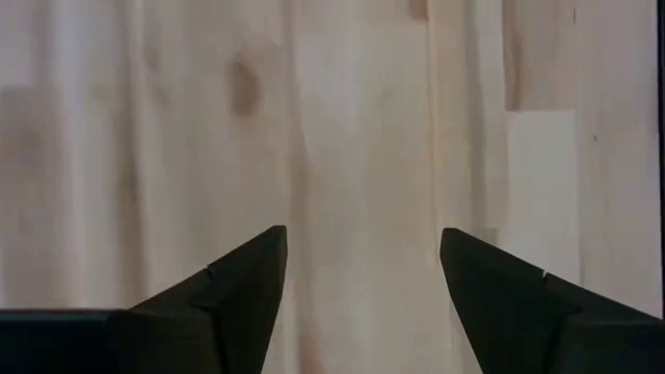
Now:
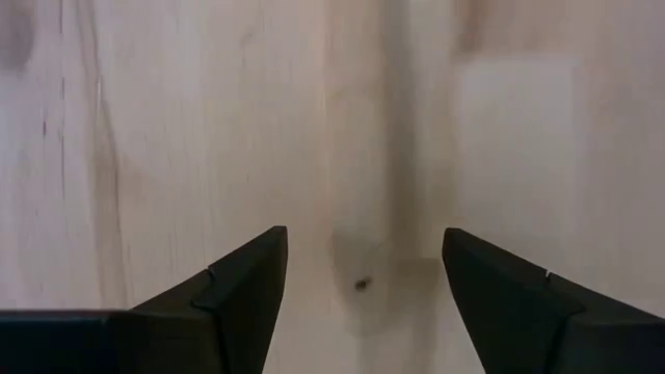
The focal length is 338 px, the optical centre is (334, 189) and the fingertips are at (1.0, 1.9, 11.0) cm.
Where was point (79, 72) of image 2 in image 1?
[286, 114]
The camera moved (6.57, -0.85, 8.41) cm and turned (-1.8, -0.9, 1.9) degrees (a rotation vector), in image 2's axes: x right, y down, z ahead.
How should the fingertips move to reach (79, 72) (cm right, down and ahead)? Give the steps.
Same point in image 1: (286, 114)
Lens distortion: small
With the camera's turn undone = (286, 114) rotated by (1.8, 0.9, -1.9) degrees = (288, 105)
Parallax in x = 288 - 79 = 209 px
Pixels from centre = 288 - 334 = -46 px
Depth = (focal length · move right - pixels from centre · move ahead) / parallax = (338 · 6.57 - (-46) · 8.41) / 209 = (2220.66 - (-386.86)) / 209 = 2607.52 / 209 = 12.5 cm
Right of the camera ≈ -9.6 cm
Down from the camera ≈ -4.4 cm
From the fingertips = (right, down, depth) - fingertips = (-9.6, -4.4, 12.5) - (1.0, 1.9, 11.0) = (-10.6, -6.3, 1.5) cm
Between the fingers? no
